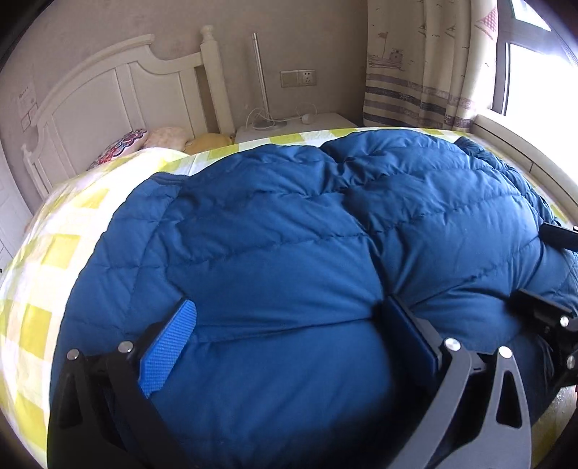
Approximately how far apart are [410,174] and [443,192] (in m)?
0.032

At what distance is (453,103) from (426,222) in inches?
22.68

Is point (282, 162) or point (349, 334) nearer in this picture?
point (349, 334)

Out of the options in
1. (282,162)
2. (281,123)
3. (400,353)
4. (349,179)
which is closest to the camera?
(400,353)

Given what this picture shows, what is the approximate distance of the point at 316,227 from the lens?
132 millimetres

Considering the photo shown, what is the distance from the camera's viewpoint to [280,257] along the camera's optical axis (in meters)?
0.122

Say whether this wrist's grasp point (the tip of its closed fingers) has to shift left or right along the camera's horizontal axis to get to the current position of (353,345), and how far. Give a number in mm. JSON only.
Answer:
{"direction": "right", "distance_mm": 32}

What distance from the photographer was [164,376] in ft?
0.230

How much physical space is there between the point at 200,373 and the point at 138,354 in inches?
1.50

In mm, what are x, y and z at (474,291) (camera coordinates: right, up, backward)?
(111, -32, -95)

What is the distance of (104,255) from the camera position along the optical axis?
13.0cm

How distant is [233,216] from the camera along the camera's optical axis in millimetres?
145

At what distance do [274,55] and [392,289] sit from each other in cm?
113.3

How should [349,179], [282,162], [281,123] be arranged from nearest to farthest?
[349,179]
[282,162]
[281,123]

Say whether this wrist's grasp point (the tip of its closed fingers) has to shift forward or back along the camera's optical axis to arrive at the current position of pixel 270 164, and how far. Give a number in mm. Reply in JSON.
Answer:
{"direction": "forward", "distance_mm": 53}

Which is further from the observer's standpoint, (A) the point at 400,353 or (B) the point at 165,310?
(B) the point at 165,310

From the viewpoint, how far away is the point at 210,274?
12.1 cm

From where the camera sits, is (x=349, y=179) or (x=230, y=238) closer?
(x=230, y=238)

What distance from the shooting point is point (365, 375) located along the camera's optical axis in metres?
0.085

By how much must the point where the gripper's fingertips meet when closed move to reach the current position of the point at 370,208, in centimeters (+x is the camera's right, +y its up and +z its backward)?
(5.4, 5.4, -0.7)

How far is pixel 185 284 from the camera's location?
119mm

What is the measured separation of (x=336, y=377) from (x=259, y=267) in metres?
0.069

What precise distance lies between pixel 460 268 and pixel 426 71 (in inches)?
30.74

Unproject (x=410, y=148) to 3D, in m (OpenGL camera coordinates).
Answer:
(0.123, 0.090, -0.185)

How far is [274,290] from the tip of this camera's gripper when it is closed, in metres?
0.023

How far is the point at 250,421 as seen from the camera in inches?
2.77

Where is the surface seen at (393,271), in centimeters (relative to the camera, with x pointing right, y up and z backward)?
(6.0, -1.9, -11.5)
